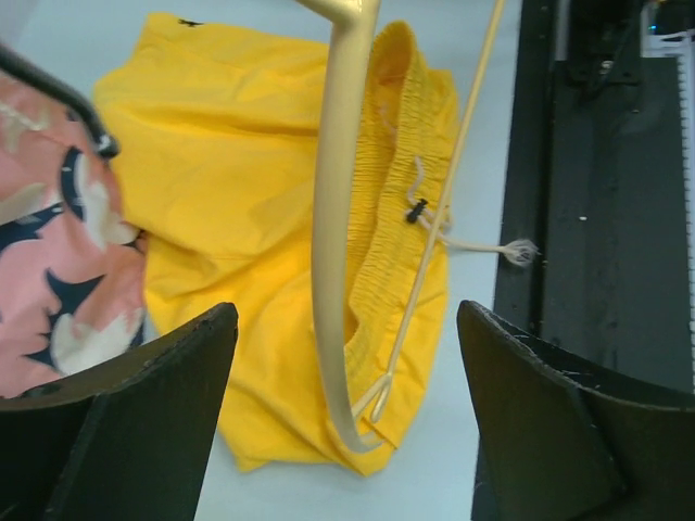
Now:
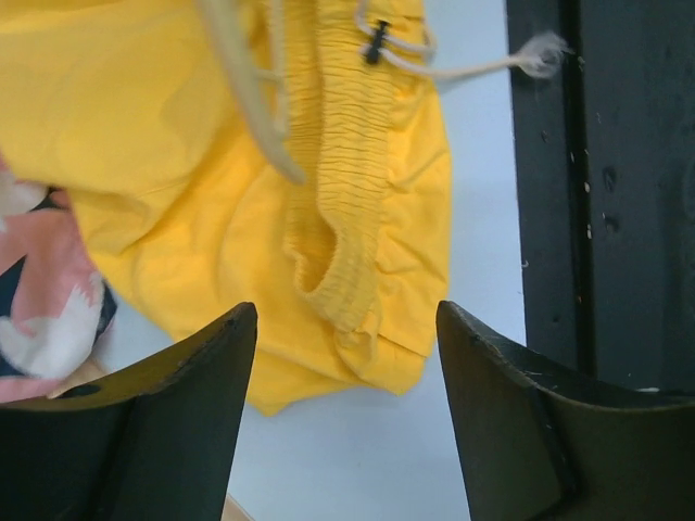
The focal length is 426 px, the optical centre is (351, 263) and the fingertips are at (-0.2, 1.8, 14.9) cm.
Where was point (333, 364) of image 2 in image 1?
[318, 433]
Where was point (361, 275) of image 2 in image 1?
[365, 360]
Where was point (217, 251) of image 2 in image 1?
[254, 318]
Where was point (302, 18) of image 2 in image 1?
[372, 182]
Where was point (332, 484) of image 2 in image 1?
out of view
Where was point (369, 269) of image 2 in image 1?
[371, 359]
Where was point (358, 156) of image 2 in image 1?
[385, 278]
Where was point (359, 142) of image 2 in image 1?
[388, 268]
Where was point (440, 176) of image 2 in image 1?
[437, 309]
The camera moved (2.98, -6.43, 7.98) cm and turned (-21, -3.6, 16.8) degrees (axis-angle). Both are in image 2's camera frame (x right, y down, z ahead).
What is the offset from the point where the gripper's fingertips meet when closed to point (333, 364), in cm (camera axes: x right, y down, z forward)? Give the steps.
Match in image 1: (318, 433)
Lens distortion: small
With the camera's turn undone = (318, 433) rotated by (21, 3.6, -16.8) degrees = (371, 269)
Parallax in y = 269 - 364 = -95 px
Pixels from centre = 269 - 263 = 6 px
Depth = (focal length * move down - pixels from centre * move ahead) / parallax = (426 * (-6.43) - 6 * 7.98) / (-95) = (-2739.18 - 47.88) / (-95) = -2787.06 / (-95) = 29.3 cm
Right of the camera = (x - centre x) * depth / focal length = (333 - 351) * 29.3 / 426 = -1.2 cm
Down from the camera = (y - centre y) * depth / focal length = (364 - 263) * 29.3 / 426 = 6.9 cm
Offset = (right, down, depth) - fingertips = (-1.2, 6.9, 29.3) - (-0.2, 1.8, 14.9) = (-1.0, 5.1, 14.4) cm
Between the fingers? no
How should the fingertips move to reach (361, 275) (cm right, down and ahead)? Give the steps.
Match in image 1: (365, 360)
Lens distortion: small
With the camera's turn undone = (365, 360) rotated by (21, 3.6, -16.8) degrees = (396, 192)
Parallax in y = 192 - 275 = -83 px
Pixels from centre = 192 - 263 = -71 px
Depth = (focal length * move down - pixels from centre * move ahead) / parallax = (426 * (-6.43) - (-71) * 7.98) / (-83) = (-2739.18 - (-566.58)) / (-83) = -2172.6 / (-83) = 26.2 cm
Right of the camera = (x - centre x) * depth / focal length = (361 - 351) * 26.2 / 426 = 0.6 cm
Down from the camera = (y - centre y) * depth / focal length = (275 - 263) * 26.2 / 426 = 0.7 cm
Offset = (right, down, depth) - fingertips = (0.6, 0.7, 26.2) - (-0.2, 1.8, 14.9) = (0.8, -1.1, 11.3) cm
Between the fingers? no
